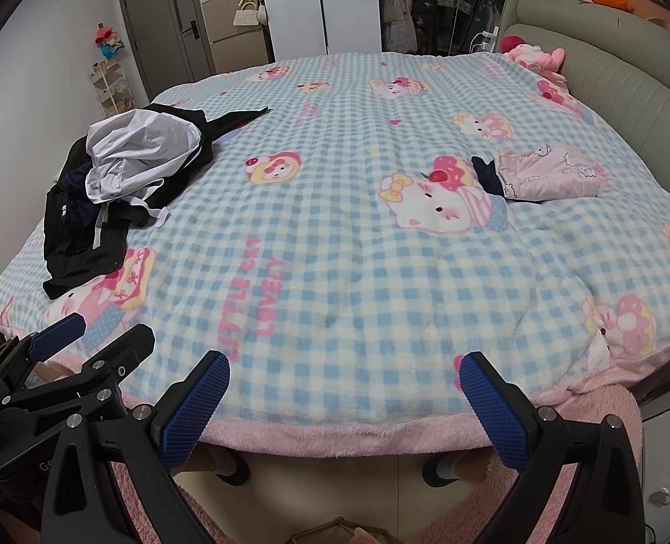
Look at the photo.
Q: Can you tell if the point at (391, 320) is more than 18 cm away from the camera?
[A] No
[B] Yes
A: B
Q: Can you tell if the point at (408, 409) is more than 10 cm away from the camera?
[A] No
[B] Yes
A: B
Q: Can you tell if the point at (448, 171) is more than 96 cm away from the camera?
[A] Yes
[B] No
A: B
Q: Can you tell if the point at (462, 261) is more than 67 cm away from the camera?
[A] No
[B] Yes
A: A
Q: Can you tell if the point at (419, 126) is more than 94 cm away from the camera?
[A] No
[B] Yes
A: A
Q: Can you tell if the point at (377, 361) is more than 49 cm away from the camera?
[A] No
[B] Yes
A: A
